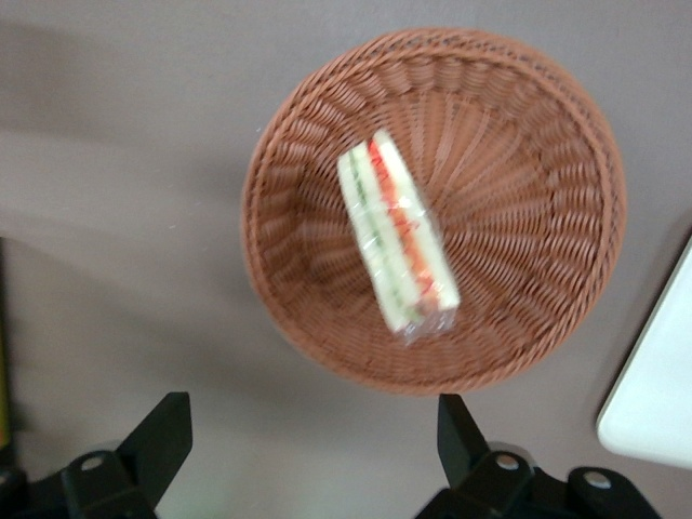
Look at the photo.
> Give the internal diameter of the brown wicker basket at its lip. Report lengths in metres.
0.27 m.
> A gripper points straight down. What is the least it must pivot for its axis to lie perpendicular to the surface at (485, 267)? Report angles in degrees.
1 deg.
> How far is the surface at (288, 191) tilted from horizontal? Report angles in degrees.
62 deg.
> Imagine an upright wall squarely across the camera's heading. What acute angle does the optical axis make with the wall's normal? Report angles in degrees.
70 deg.
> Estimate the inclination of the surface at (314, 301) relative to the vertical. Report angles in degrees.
33 deg.
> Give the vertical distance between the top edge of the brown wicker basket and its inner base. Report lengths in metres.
0.04 m.
